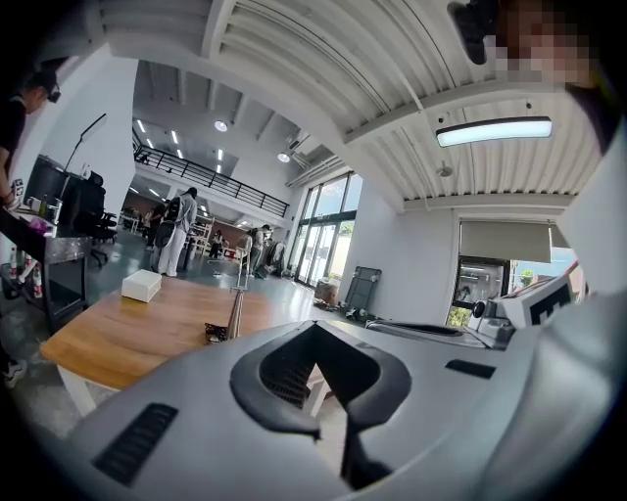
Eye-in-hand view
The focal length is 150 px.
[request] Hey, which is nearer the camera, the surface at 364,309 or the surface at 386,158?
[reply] The surface at 386,158 is in front.
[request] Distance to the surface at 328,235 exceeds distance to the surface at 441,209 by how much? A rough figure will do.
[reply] Around 2.7 meters, I think.
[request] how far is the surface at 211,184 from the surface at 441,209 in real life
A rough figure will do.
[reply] It comes to 7.5 meters.
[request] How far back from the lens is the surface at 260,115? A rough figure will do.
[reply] Roughly 4.4 meters.
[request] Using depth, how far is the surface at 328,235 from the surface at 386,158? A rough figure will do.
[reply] About 3.2 meters apart.
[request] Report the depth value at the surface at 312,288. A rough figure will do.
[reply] It's about 4.8 meters away.
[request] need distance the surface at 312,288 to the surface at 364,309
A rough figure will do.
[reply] My estimate is 2.3 meters.
